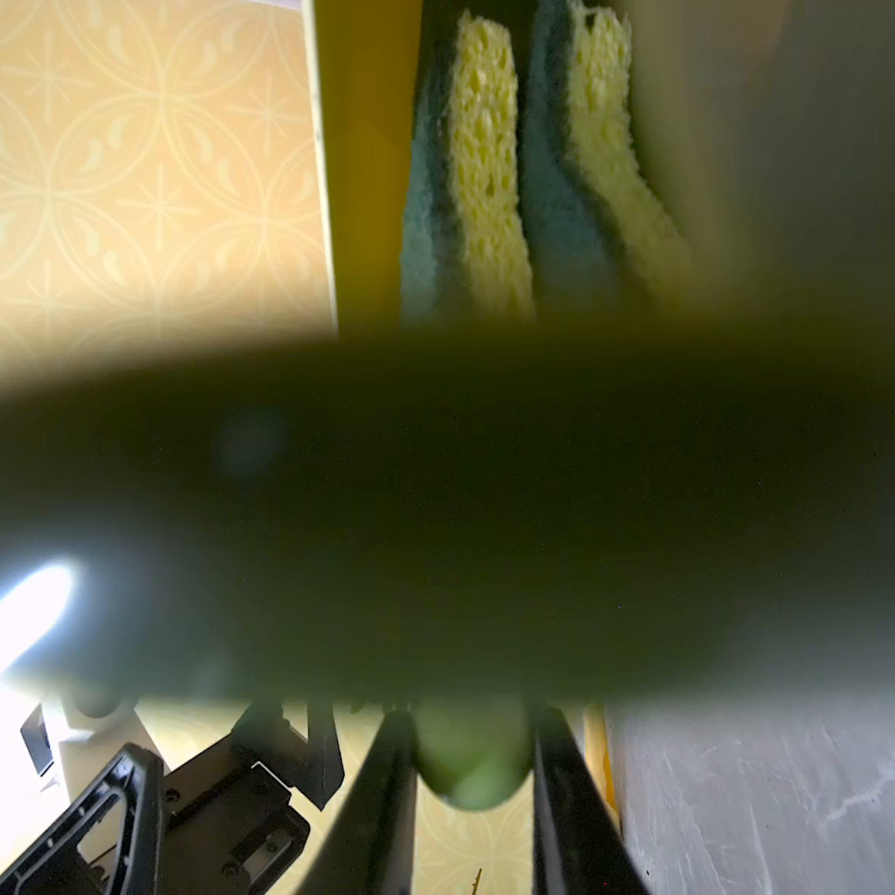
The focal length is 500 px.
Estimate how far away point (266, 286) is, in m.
0.520
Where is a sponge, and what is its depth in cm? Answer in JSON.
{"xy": [465, 262], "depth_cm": 14.6}
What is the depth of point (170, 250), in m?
0.499
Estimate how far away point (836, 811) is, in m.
0.223
